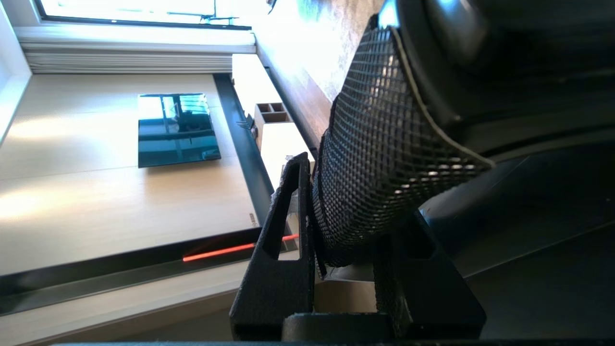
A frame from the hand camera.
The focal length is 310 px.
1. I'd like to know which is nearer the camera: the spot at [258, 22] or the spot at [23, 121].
the spot at [23, 121]
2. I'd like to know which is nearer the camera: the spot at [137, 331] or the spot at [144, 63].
the spot at [137, 331]
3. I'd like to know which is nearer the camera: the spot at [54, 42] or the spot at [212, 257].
the spot at [212, 257]
